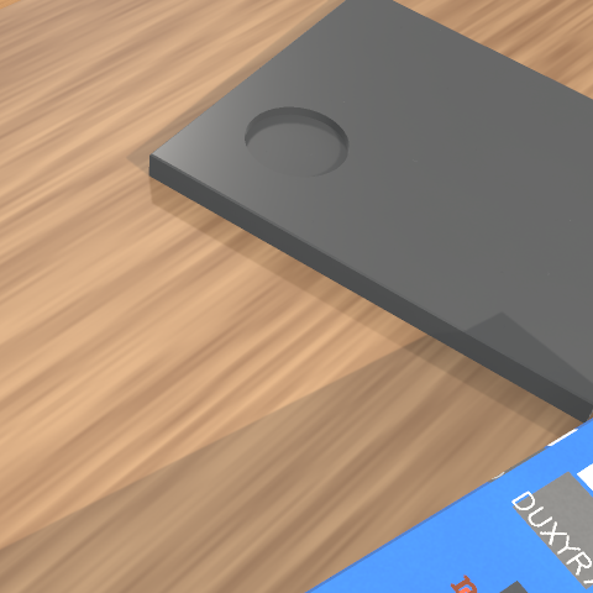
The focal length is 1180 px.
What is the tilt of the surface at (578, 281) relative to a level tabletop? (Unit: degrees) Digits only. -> 0
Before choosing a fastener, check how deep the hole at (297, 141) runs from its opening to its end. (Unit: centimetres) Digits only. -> 0.3
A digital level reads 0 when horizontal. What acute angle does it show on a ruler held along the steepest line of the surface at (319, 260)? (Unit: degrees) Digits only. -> 90
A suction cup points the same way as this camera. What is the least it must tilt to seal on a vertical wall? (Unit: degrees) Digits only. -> 48
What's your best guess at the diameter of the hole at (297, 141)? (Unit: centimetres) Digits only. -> 3.2
